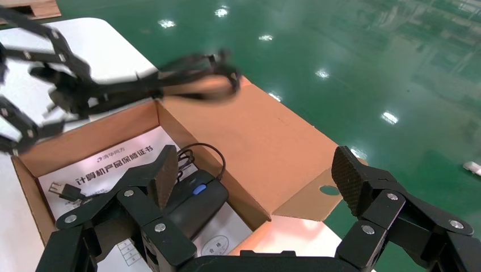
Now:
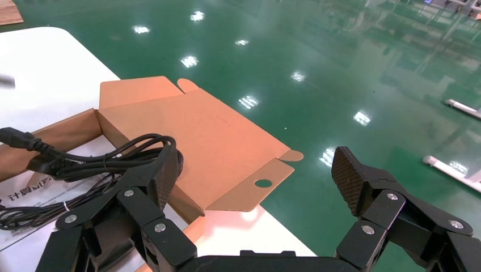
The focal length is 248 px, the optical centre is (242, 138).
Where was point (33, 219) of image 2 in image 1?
hidden
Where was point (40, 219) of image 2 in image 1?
hidden
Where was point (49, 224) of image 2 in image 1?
hidden
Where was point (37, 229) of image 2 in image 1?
hidden
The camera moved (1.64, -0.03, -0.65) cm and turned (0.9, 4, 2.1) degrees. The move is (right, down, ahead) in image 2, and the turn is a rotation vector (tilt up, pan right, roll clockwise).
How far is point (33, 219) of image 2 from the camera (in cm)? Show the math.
Same point in image 1: hidden, so can't triangulate
Estimated depth ~ 27.7 cm
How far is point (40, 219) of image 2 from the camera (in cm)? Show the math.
Same point in image 1: hidden, so can't triangulate
Estimated depth ~ 27.6 cm
